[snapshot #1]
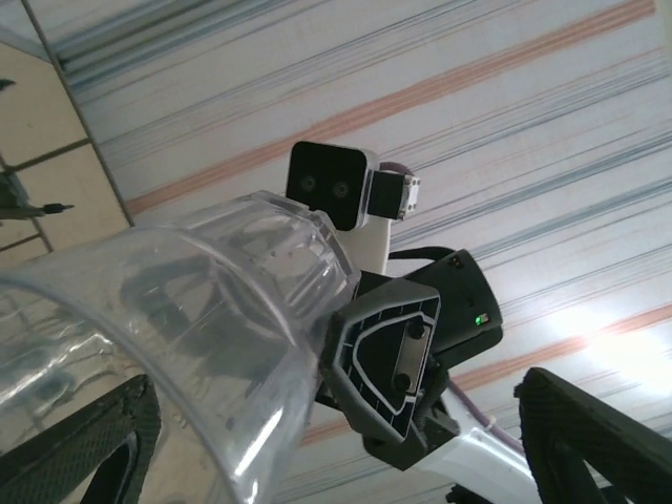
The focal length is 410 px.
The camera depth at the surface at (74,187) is 557 mm.
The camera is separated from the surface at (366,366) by 165 mm.
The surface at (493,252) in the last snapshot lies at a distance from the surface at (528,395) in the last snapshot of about 694 mm.
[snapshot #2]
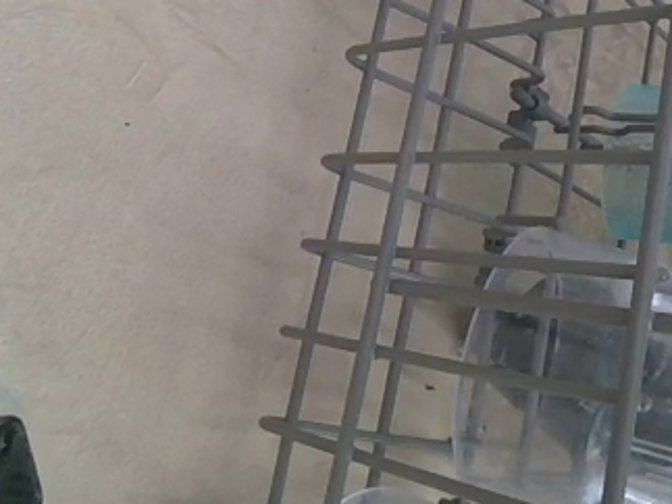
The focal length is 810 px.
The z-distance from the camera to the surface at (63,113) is 252 mm.
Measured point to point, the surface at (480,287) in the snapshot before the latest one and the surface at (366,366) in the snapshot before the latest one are 123 mm apart.
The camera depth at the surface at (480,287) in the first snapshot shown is 257 mm.
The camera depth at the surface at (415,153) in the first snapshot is 711 mm.
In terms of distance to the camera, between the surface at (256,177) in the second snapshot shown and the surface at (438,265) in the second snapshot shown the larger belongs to the surface at (438,265) in the second snapshot shown.
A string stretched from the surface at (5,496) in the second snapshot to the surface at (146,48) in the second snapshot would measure 198 mm.
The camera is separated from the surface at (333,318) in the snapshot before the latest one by 115 mm.
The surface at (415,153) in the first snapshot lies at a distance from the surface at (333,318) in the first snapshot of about 640 mm.
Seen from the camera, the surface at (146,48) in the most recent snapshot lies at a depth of 269 mm.
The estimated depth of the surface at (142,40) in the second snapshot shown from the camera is 268 mm.
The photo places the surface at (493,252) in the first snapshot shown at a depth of 738 mm.
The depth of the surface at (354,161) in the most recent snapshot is 306 mm.
